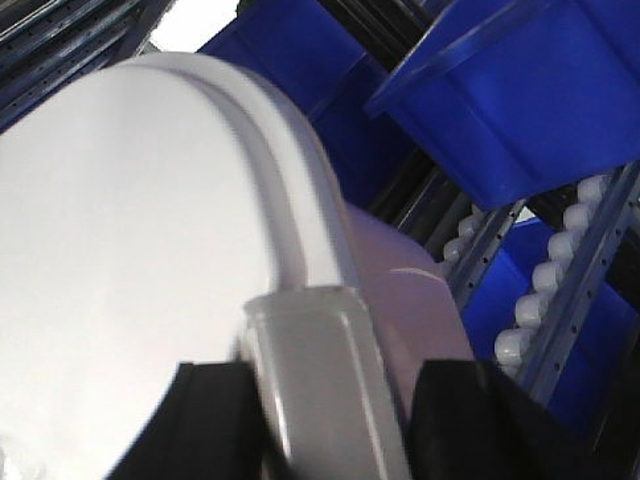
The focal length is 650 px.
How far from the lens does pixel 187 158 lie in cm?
15.6

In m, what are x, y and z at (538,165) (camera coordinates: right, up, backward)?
(0.188, 0.064, -0.565)

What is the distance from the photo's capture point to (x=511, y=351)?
0.474 metres

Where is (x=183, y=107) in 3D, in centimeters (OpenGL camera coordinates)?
(-3.3, 3.2, -16.1)

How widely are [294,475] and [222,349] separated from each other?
4.9 centimetres

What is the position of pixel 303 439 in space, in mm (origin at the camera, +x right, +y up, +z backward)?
(-2, -30, -99)

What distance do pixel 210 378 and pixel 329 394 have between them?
19 mm

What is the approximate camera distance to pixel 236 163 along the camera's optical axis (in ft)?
0.487

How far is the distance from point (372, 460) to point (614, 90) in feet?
1.527

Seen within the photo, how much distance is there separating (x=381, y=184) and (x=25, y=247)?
30.93 inches

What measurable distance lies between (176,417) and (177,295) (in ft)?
0.189

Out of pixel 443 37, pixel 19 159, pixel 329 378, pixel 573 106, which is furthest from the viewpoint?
pixel 443 37

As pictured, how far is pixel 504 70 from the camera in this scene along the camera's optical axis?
1.747 ft

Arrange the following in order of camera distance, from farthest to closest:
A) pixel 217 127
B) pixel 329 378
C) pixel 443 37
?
1. pixel 443 37
2. pixel 217 127
3. pixel 329 378

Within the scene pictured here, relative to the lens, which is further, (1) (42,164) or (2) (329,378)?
(1) (42,164)

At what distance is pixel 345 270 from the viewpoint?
0.457ft

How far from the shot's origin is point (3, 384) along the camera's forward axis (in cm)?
18.4

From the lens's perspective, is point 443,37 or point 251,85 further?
point 443,37

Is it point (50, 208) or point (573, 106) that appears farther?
point (573, 106)

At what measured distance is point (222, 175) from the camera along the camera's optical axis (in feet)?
0.489

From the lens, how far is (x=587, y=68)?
487 millimetres

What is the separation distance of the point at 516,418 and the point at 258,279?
6.3 cm

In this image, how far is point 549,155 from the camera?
55.3 cm
